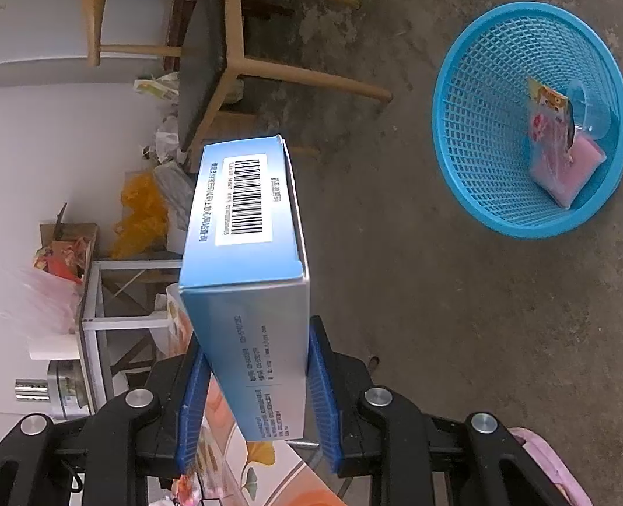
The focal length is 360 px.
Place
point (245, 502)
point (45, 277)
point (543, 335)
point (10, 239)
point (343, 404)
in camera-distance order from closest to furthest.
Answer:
1. point (343, 404)
2. point (245, 502)
3. point (543, 335)
4. point (45, 277)
5. point (10, 239)

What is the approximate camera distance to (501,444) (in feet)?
0.201

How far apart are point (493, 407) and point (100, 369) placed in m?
1.144

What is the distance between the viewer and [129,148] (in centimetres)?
193.6

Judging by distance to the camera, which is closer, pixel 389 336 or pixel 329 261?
pixel 389 336

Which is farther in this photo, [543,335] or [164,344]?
[164,344]

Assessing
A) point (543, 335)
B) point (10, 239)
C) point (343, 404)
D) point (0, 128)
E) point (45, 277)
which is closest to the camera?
point (343, 404)

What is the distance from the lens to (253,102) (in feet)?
4.947

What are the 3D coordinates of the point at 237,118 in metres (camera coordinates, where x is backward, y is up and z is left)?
(-1.460, 0.586, 0.311)

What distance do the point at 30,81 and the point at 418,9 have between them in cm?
202.6

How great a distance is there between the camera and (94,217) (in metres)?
1.958

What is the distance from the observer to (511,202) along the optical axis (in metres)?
0.404

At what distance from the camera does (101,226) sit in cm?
199.6

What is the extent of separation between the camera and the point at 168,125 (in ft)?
4.733

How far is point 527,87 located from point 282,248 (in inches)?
19.80

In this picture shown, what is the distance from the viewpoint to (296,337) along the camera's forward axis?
0.313 ft

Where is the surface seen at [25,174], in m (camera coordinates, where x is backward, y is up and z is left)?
(-1.642, 0.486, 1.721)

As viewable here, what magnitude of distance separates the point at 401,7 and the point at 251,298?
876 mm

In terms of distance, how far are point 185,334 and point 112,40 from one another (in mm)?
1453

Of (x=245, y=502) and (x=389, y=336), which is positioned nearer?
(x=245, y=502)

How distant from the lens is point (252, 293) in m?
0.081

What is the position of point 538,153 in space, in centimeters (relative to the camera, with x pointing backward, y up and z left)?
(-42.6, 13.7, -33.2)

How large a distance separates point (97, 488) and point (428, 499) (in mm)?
57
